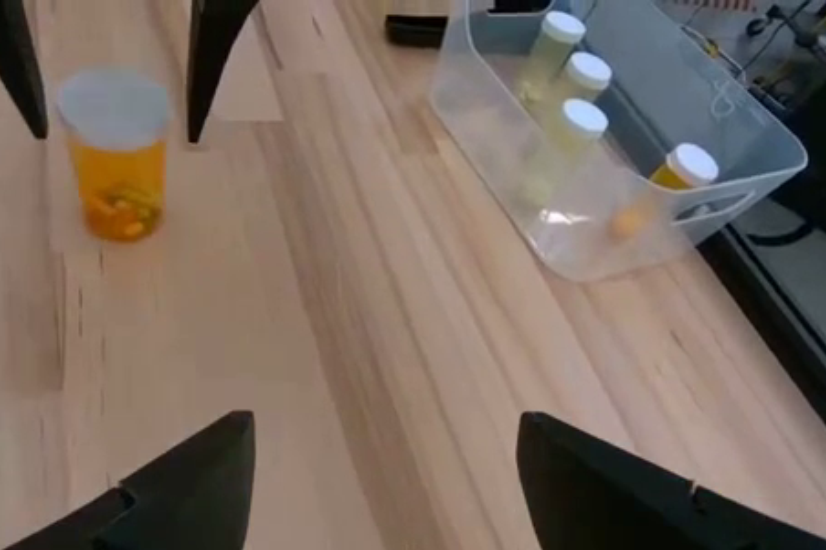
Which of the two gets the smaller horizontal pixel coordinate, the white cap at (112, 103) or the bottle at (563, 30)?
the white cap

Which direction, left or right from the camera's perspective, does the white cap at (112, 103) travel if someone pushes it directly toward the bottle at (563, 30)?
right

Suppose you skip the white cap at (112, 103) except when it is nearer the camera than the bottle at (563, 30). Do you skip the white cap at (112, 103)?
no

